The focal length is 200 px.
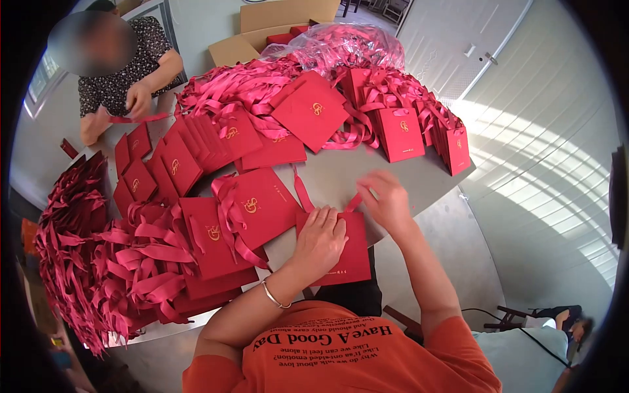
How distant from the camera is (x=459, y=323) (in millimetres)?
218

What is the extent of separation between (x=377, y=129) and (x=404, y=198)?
0.812 ft

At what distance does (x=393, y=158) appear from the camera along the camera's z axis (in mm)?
481

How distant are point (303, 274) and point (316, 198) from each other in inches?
7.63

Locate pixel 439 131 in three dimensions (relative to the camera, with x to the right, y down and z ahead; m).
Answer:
(0.365, -0.203, 0.508)

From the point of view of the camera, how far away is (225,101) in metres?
0.417

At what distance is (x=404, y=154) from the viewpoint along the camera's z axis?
0.489 meters

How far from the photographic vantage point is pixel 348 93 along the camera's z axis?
0.511 meters

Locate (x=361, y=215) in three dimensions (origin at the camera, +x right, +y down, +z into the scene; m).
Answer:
(0.084, 0.034, 0.400)

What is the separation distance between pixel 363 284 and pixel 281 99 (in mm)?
545

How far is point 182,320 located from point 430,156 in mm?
713

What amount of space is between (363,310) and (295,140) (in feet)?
1.649

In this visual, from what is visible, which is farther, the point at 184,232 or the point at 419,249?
the point at 419,249

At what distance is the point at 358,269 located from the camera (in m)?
0.364

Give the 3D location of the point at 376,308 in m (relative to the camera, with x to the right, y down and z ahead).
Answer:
(0.168, 0.323, 0.516)

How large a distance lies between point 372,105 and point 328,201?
27.5 cm

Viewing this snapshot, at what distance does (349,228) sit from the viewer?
0.385 meters

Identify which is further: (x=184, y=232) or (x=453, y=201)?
(x=453, y=201)

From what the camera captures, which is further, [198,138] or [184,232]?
[198,138]

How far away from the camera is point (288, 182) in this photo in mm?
415

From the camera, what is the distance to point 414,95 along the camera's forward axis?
0.520m

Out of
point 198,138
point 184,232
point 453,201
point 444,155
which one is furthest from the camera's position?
point 453,201

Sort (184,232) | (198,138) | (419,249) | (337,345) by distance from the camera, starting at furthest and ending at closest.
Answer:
1. (198,138)
2. (419,249)
3. (184,232)
4. (337,345)
